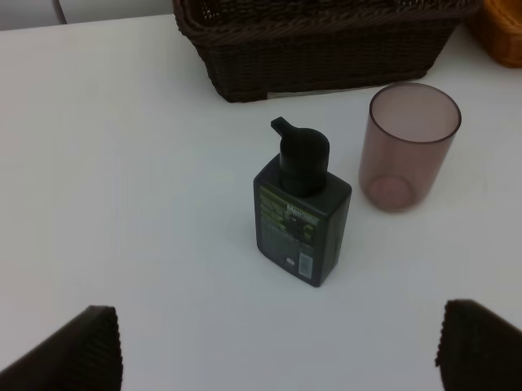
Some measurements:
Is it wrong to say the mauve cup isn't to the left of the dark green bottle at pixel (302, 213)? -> no
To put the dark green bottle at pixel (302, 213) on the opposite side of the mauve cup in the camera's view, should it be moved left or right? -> right
